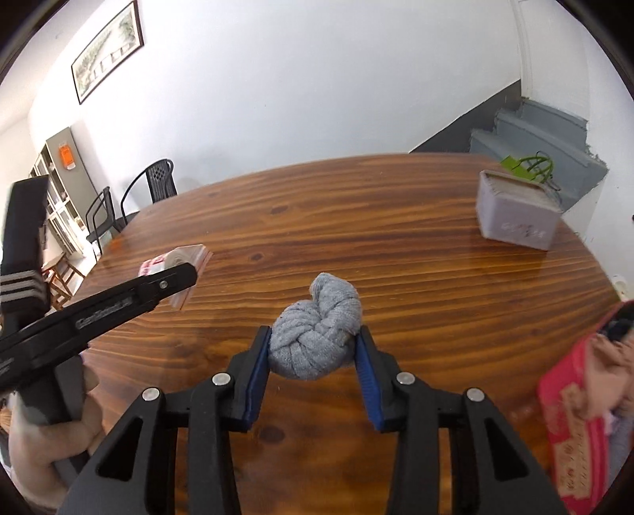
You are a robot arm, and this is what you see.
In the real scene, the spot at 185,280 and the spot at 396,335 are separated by 167 mm, point to point.
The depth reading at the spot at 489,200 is 211 mm.
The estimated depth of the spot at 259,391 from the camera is 84 mm.
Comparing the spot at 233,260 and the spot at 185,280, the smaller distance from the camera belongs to the spot at 185,280.
